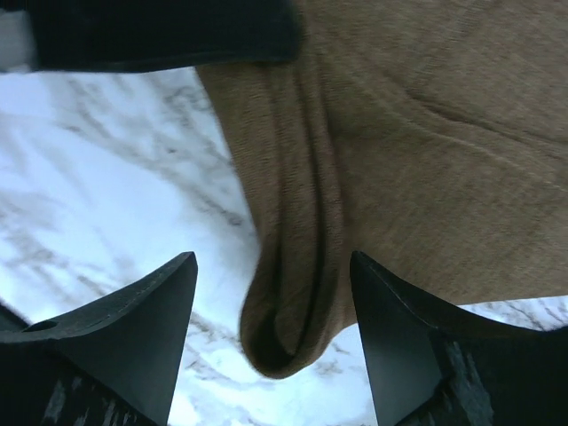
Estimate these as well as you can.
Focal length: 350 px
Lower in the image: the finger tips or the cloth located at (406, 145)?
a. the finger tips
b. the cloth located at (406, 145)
a.

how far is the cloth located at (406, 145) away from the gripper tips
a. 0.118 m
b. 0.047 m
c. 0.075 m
c.

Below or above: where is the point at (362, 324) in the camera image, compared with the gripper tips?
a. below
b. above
a.

